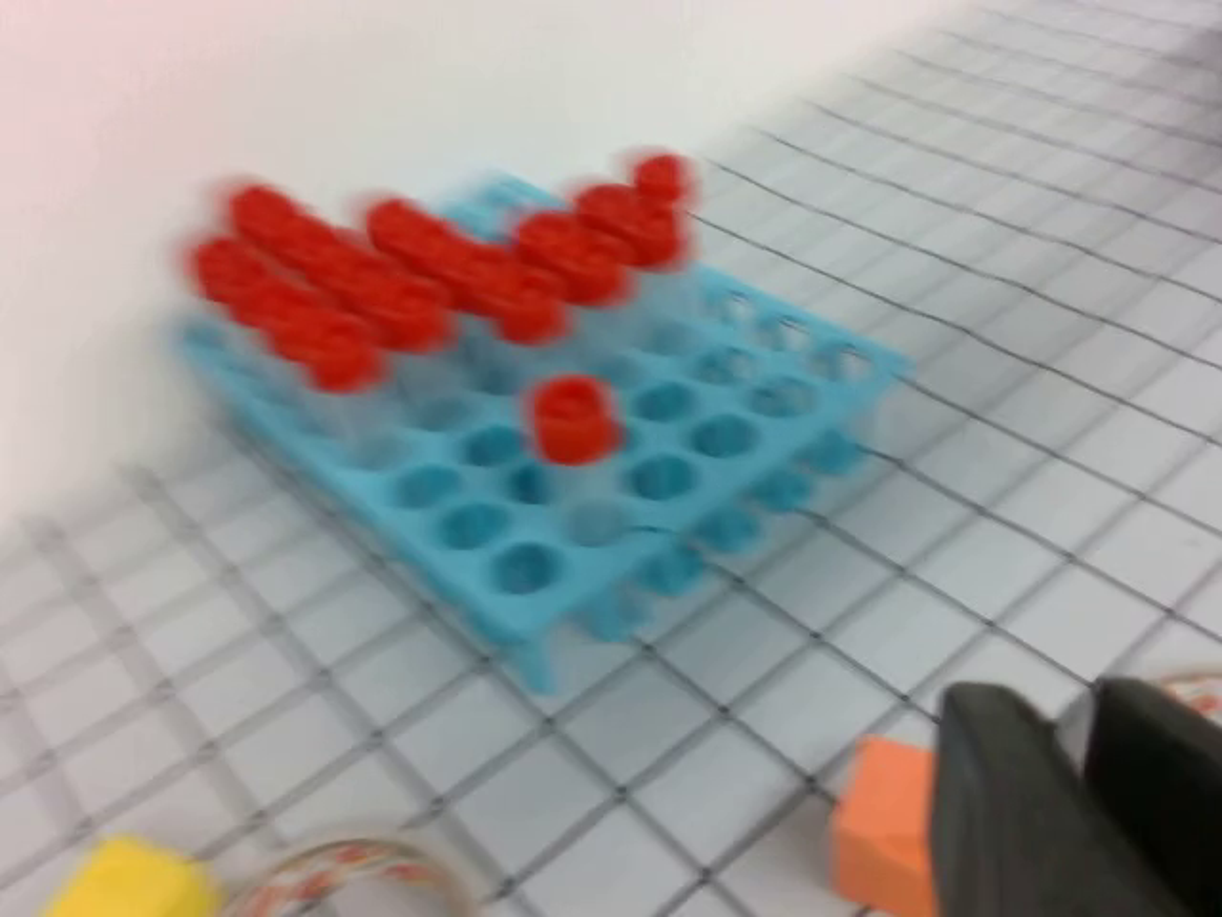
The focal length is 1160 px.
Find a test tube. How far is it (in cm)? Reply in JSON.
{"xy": [575, 425], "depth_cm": 37.2}
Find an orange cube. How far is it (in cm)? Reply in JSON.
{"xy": [881, 822], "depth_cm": 33.0}
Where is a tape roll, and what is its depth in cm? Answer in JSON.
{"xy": [337, 860], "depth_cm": 36.7}
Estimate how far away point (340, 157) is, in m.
0.548
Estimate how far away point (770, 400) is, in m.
0.478
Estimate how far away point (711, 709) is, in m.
0.410
